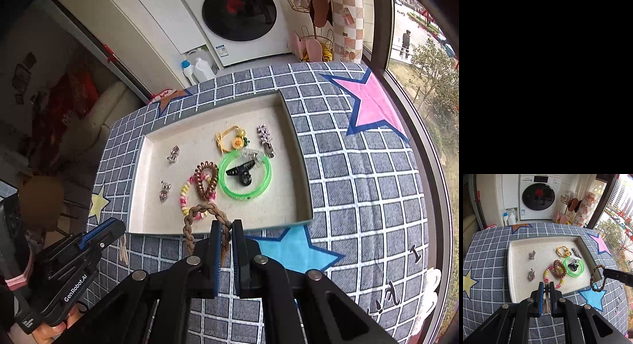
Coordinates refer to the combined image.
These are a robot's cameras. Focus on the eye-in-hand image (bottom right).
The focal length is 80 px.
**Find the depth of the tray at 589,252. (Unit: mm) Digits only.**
290

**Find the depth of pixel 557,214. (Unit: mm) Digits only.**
1168

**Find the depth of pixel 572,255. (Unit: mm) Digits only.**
282

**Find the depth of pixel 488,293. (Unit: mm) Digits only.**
182

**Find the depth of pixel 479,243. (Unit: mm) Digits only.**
274

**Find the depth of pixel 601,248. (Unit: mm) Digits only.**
375

